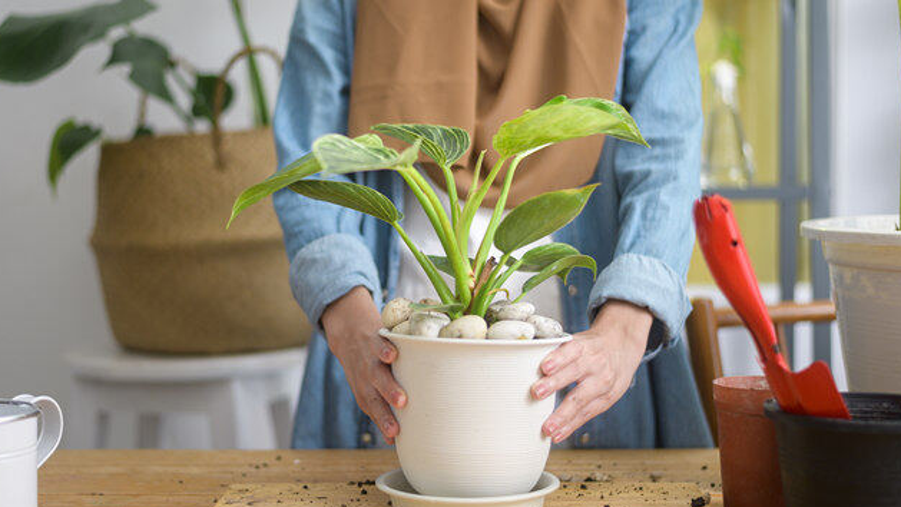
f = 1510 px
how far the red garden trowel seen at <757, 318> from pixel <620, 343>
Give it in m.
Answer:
about 0.238 meters
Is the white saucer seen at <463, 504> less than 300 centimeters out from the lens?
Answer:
yes
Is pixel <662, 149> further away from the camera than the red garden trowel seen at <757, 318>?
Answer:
yes
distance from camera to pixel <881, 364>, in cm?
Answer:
about 135.0 centimeters
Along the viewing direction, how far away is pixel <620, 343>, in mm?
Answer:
about 1381 millimeters
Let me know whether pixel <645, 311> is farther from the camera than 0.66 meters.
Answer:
yes
